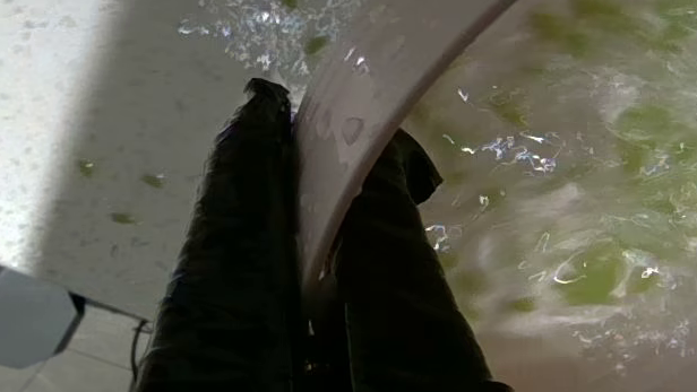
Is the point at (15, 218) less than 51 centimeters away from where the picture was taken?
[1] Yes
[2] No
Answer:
[1]
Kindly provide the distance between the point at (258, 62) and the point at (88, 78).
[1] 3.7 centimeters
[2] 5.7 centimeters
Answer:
[2]
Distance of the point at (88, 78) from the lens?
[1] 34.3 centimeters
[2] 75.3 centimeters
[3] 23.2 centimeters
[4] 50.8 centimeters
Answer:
[3]
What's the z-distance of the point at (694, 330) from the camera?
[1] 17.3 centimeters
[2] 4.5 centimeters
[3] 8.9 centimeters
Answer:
[1]
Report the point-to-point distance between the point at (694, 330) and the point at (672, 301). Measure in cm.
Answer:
0.7 centimeters
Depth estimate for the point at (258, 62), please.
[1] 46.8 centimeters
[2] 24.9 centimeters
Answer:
[2]
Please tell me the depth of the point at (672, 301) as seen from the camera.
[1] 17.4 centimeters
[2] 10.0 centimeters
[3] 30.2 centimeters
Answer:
[1]
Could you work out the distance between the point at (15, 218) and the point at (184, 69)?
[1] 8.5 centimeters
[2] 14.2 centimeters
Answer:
[1]
